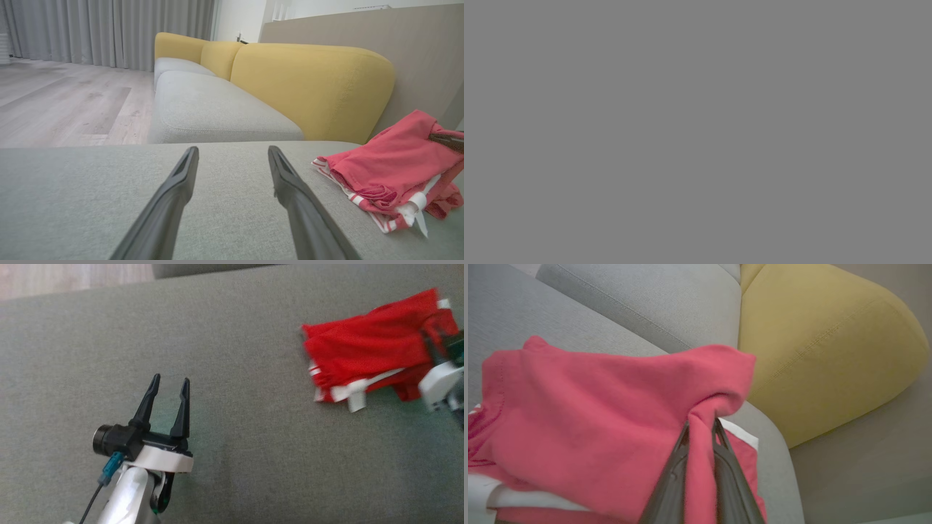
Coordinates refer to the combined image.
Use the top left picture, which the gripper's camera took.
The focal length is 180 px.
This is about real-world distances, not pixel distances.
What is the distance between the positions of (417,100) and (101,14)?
376.1 cm

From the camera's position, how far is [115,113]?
4.265ft

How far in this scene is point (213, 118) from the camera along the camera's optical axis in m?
0.58

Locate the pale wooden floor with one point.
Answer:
[64,101]

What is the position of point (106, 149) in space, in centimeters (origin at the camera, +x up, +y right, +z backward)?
(-2.1, -21.7, -30.1)

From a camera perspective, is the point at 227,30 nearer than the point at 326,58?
No

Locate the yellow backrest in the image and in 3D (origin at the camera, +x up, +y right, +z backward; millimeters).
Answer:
[312, 86], at (220, 344, -755)

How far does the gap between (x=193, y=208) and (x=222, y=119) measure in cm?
41.1

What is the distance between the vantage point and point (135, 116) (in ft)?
4.30

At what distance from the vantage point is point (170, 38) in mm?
2381

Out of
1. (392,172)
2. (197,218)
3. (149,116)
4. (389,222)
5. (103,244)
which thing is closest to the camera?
(103,244)

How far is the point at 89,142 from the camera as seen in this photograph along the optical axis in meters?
0.92

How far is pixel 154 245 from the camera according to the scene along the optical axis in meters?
0.05

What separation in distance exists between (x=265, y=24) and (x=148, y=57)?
2.33m

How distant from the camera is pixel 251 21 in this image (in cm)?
185.6

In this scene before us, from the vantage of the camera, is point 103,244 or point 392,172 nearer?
point 103,244

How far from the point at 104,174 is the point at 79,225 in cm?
8.3

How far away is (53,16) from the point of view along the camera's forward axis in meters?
2.40

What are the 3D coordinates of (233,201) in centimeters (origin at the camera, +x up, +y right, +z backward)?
(-8.0, 0.1, -22.1)
